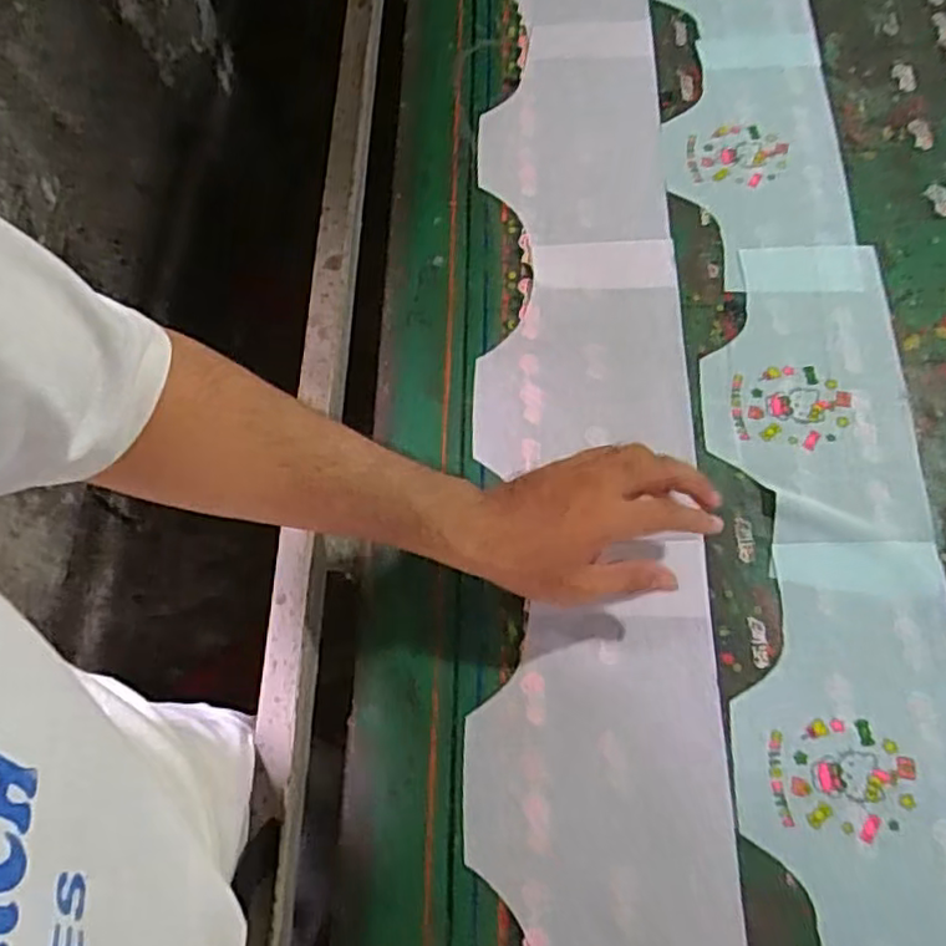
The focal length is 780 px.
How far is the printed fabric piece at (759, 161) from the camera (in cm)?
70.6
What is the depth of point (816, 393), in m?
0.605
